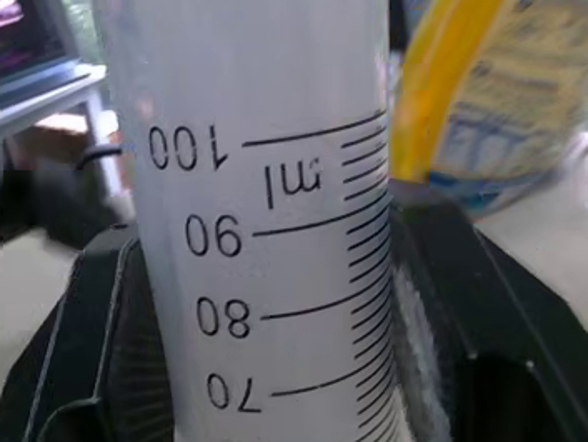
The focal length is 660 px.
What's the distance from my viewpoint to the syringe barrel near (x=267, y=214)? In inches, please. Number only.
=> 2.9
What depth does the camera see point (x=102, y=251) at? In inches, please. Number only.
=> 3.3
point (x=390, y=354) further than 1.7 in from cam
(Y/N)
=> Y.
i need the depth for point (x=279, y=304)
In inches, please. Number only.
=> 3.1
